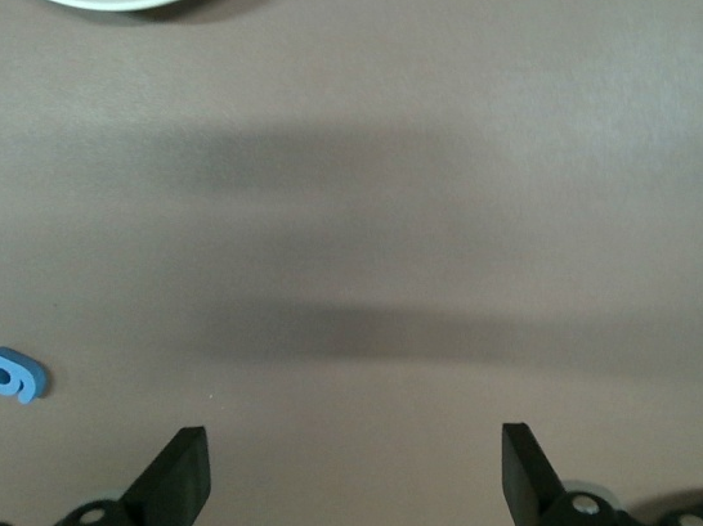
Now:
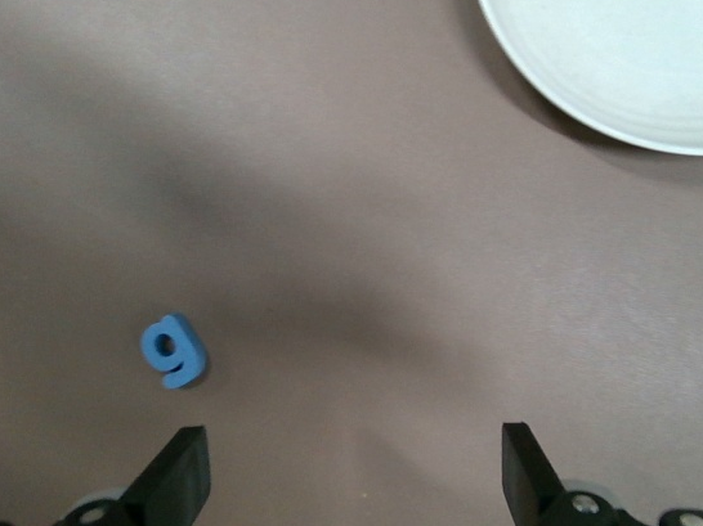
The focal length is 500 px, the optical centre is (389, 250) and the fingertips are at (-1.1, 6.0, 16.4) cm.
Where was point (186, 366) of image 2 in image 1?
[26, 382]
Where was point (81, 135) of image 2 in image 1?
out of view
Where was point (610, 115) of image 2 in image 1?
out of view
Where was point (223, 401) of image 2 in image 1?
[83, 397]
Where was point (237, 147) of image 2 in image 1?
out of view
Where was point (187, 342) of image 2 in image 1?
[16, 365]
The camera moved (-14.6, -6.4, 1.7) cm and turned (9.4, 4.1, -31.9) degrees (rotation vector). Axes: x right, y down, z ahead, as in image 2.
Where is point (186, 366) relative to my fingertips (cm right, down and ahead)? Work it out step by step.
Match in image 1: (26, 382)
Lens distortion: small
With the camera's turn undone = (26, 382) rotated by (-9.4, -4.1, 31.9) degrees = (-80, 234)
Shift in x = -80 - 186 = -266 px
Pixels from centre = -80 - 389 = -469 px
Depth = (focal length * move right - pixels from centre * move ahead) / shift = (500 * (-14.6) - (-469) * 1.7) / (-266) = (-7300 - (-797.3)) / (-266) = -6502.7 / (-266) = 24.4 cm
Right of the camera = (x - centre x) * depth / focal length = (186 - 389) * 24.4 / 500 = -9.9 cm
Down from the camera = (y - centre y) * depth / focal length = (366 - 250) * 24.4 / 500 = 5.7 cm
From the fingertips = (right, down, depth) - fingertips = (-9.9, 5.7, 24.4) - (-1.1, 6.0, 16.4) = (-8.8, -0.3, 8.0) cm
Between the fingers? no
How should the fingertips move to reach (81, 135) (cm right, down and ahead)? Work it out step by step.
Match in image 1: out of view, so can't triangulate
Depth by eye ~ 25.2 cm
Right of the camera ~ -15.7 cm
Down from the camera ~ -5.9 cm
From the fingertips = (right, down, depth) - fingertips = (-15.7, -5.9, 25.2) - (-1.1, 6.0, 16.4) = (-14.6, -11.9, 8.8) cm
Between the fingers? no
